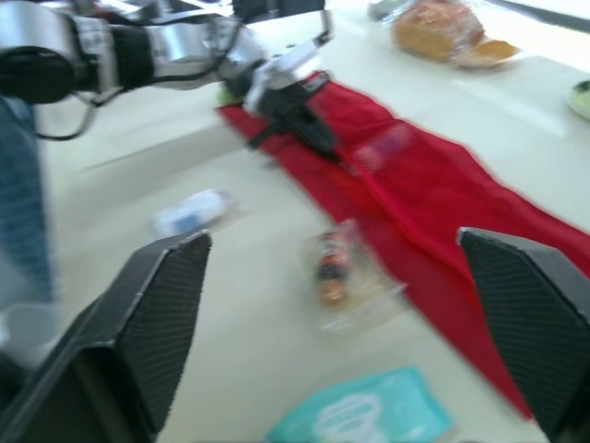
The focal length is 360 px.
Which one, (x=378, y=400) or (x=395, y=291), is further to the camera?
(x=395, y=291)

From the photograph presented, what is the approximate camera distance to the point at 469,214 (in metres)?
0.33

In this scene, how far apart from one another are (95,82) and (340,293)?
306mm

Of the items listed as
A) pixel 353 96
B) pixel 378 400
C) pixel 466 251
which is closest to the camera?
pixel 466 251

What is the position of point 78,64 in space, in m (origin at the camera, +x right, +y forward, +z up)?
(-0.199, 0.325, 0.143)

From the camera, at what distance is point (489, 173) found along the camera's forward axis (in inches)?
14.48

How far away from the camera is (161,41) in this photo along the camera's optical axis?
0.37 meters

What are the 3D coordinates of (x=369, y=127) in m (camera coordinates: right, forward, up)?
(0.087, 0.432, 0.112)

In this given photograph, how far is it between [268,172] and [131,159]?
17.2cm

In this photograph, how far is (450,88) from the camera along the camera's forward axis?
52.1cm

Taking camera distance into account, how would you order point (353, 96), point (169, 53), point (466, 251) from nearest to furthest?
1. point (466, 251)
2. point (169, 53)
3. point (353, 96)

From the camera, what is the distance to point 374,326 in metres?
0.27

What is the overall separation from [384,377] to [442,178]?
8.62 inches

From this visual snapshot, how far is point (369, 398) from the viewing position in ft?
0.70

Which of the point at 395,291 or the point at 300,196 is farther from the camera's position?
the point at 300,196

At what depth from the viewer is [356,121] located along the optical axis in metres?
0.45

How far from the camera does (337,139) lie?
41.1 centimetres

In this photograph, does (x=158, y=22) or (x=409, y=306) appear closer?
(x=409, y=306)

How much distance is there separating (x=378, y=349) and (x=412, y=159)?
215 millimetres

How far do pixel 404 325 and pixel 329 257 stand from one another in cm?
7.6

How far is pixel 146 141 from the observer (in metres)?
0.46

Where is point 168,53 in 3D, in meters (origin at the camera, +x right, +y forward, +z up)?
(-0.135, 0.374, 0.175)

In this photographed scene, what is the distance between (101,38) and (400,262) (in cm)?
34.0
